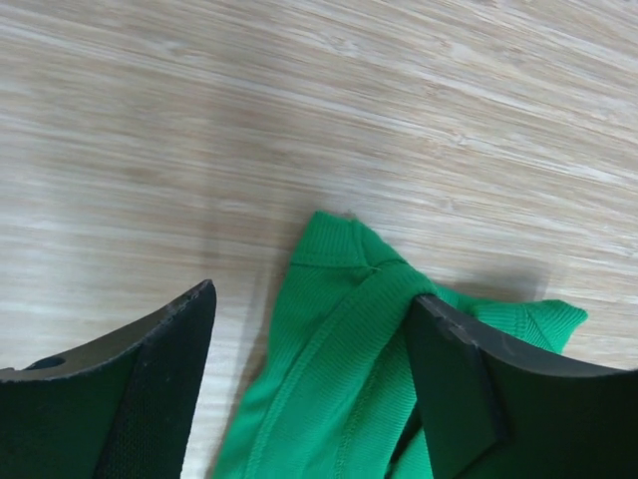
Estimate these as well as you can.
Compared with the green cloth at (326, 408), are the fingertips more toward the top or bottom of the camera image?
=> Top
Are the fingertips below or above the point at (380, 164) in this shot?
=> Below
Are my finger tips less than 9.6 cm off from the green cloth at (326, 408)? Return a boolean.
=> True
